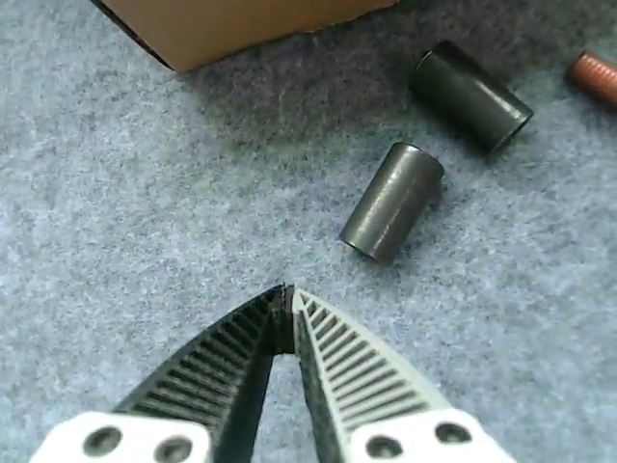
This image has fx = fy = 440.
> Between the point at [590, 66] and the point at [300, 263], how far is it (centimetres)? Return JSON.
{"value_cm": 9.7}
> Guess how far the point at [547, 107] is from the lens. [centimetres] Return JSON.
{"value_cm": 12.7}
> What's the depth to the point at [300, 263] (centimetres)? Return JSON.
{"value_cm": 13.4}
> What's the range from the camera to the point at [180, 33] (centimetres)? Return JSON.
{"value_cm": 12.3}
> Using depth, how far is the point at [465, 305] from the point at [547, 107] (centimetres)? Return JSON.
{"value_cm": 6.2}
> What's the z-distance of the point at [73, 219] from the camera (centimetres)? Return JSON.
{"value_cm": 14.7}
> Which one is more in the foreground, the point at [31, 308] or the point at [465, 305]? Return JSON.
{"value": "point at [465, 305]"}
